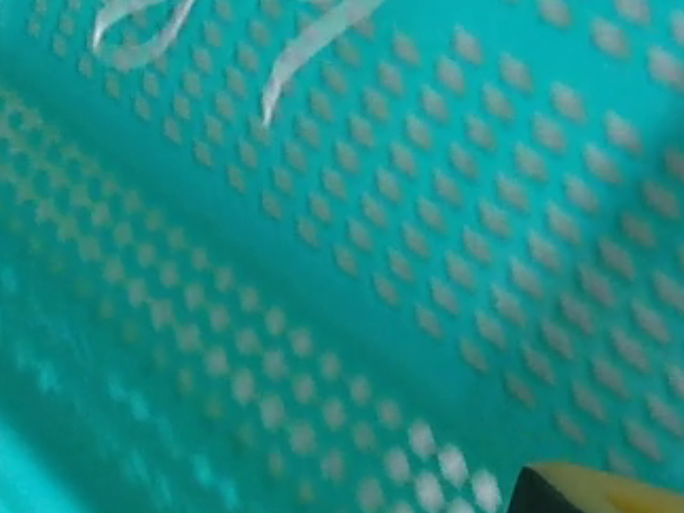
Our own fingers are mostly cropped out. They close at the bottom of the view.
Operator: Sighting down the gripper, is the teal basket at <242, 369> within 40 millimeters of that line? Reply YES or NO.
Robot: NO
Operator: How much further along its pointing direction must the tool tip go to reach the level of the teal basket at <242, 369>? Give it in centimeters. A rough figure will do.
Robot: Approximately 11 centimeters.
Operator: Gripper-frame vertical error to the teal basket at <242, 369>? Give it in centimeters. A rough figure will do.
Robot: 7 centimeters down.
